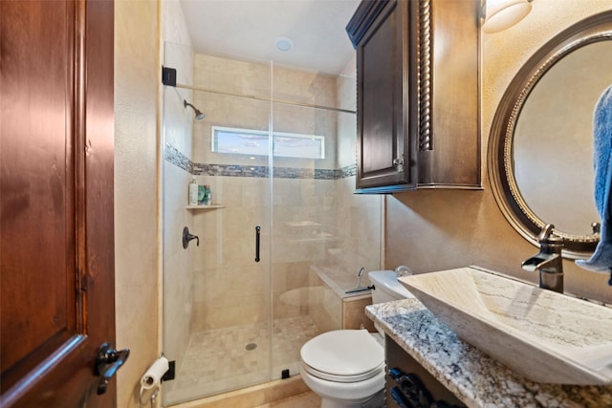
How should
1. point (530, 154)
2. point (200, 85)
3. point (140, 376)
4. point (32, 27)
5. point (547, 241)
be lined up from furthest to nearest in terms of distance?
point (200, 85) → point (140, 376) → point (530, 154) → point (547, 241) → point (32, 27)

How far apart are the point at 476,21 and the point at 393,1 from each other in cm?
38

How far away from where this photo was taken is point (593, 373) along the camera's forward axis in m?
0.34

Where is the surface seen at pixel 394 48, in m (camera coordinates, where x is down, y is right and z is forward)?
(-0.74, 0.42, 1.06)

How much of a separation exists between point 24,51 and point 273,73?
83.5 inches

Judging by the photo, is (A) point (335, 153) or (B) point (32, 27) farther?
(A) point (335, 153)

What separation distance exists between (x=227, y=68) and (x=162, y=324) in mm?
2184

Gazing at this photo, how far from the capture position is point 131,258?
984 millimetres

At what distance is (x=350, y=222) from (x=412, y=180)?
1279mm

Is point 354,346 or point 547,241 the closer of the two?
point 547,241

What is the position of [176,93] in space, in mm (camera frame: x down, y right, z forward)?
(-814, -951, 1651)

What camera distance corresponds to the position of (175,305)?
1.65 metres

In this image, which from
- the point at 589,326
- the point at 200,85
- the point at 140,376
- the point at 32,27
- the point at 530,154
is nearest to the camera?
the point at 32,27

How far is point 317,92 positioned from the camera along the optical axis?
237 centimetres

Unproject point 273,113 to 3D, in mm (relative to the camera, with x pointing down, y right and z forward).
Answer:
(-890, -314, 2203)

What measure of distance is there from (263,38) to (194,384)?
275 cm

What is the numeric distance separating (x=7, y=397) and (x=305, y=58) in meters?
2.60

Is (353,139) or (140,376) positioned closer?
(140,376)

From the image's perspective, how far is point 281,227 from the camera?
2.25 m

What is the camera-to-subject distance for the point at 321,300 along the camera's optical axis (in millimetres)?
2094

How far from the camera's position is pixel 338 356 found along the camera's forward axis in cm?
126

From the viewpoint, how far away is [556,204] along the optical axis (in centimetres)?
78

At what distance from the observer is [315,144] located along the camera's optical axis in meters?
2.37
